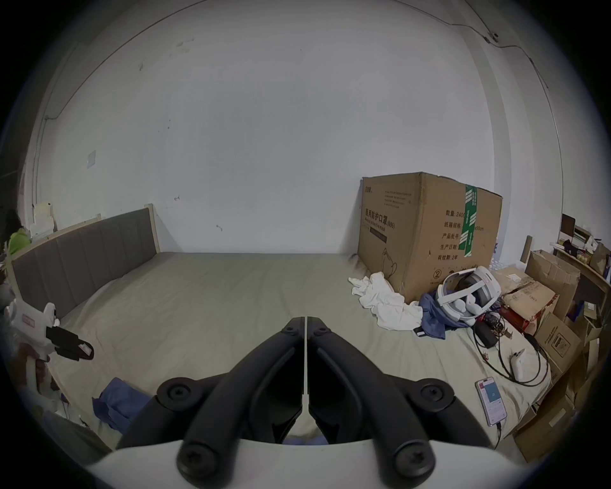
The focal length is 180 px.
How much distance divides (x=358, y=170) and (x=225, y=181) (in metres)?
0.84

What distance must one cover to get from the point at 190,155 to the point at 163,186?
1.050ft

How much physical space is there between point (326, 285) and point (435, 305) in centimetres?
45.1

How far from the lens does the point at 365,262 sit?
1.01m

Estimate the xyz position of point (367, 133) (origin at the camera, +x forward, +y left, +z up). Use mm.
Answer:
(957, -391, 701)

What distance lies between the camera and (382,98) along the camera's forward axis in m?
0.87

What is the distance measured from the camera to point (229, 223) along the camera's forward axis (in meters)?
1.12

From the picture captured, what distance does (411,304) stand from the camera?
54.9 cm

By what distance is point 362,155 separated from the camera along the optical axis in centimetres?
100.5

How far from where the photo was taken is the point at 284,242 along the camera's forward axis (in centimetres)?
116.5

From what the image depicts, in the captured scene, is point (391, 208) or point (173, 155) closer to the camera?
point (391, 208)

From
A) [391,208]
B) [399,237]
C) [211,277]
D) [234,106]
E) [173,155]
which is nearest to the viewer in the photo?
[399,237]

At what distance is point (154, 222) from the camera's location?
107.7 cm

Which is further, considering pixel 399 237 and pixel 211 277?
pixel 211 277

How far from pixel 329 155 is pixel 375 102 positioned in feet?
1.67

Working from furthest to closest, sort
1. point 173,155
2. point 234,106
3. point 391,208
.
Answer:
point 173,155, point 234,106, point 391,208

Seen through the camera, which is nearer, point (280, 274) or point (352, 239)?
point (280, 274)

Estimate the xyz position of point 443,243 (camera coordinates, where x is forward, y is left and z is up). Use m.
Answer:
(0.526, -0.491, 0.006)

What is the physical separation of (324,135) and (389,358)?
3.706 feet

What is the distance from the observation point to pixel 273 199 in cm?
108.2

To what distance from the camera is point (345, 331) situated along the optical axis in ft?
1.66

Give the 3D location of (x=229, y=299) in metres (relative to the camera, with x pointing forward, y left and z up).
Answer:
(0.647, 0.296, -0.210)

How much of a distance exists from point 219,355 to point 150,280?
68.2cm
